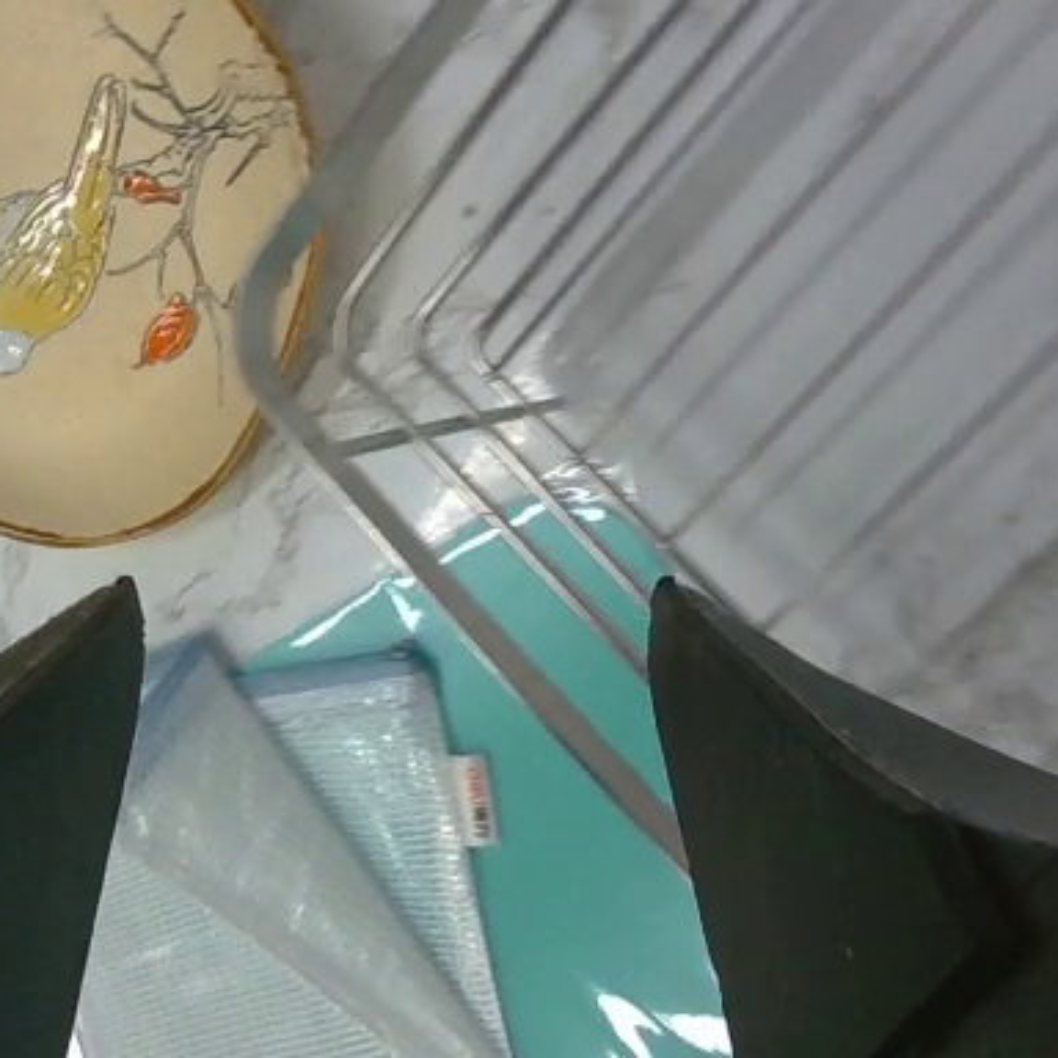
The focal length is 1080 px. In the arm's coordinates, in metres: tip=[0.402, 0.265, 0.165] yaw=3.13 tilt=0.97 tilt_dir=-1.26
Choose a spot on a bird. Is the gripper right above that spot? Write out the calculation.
Bird: at (42, 268)
Going straight down, the gripper lands at: (632, 561)
Gap right in the picture ~ -0.175 m
Gap up in the picture ~ 0.089 m
Picture right, in the arm's axes = (cos(yaw), sin(yaw)) = (cos(3.13), sin(3.13)) = (-1.000, 0.012)
Picture up, in the arm's axes = (-sin(yaw), cos(yaw)) = (-0.012, -1.000)
Move = gap right * picture right + gap up * picture up = -0.175 * (-1.000, 0.012) + 0.089 * (-0.012, -1.000) = (0.174, -0.091) m
New position = tip + move = (0.402, 0.265) + (0.174, -0.091) = (0.576, 0.174) m
Distance to move = sqrt(0.174**2 + (-0.091)**2) = 0.196 m
Lined up (within 0.02 m)? 0.196 >= 0.02, so no
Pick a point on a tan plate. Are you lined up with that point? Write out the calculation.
Tan plate: at (31, 158)
Going straight down, the gripper lands at: (632, 561)
Gap right in the picture ~ -0.170 m
Gap up in the picture ~ 0.120 m
Picture right, in the arm's axes = (cos(yaw), sin(yaw)) = (cos(3.13), sin(3.13)) = (-1.000, 0.012)
Picture up, in the arm's axes = (-sin(yaw), cos(yaw)) = (-0.012, -1.000)
Move = gap right * picture right + gap up * picture up = -0.170 * (-1.000, 0.012) + 0.120 * (-0.012, -1.000) = (0.169, -0.122) m
New position = tip + move = (0.402, 0.265) + (0.169, -0.122) = (0.571, 0.143) m
Distance to move = sqrt(0.169**2 + (-0.122)**2) = 0.208 m
Lined up (within 0.02 m)? 0.208 >= 0.02, so no
